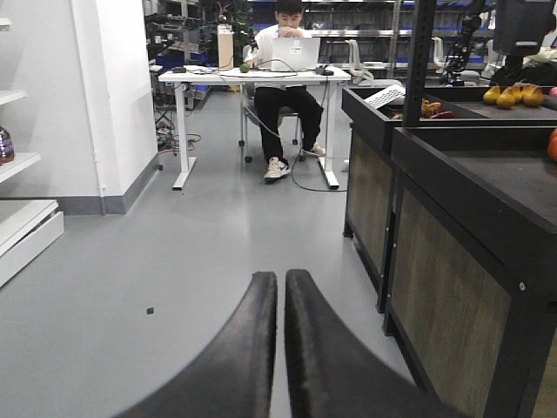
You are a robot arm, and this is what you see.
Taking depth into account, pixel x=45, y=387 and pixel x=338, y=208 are 178 cm apart.
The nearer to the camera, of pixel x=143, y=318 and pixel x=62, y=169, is pixel x=143, y=318.
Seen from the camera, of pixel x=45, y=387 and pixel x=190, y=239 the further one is pixel x=190, y=239.
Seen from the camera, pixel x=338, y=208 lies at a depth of 267 cm.
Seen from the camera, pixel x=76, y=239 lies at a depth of 227 cm.
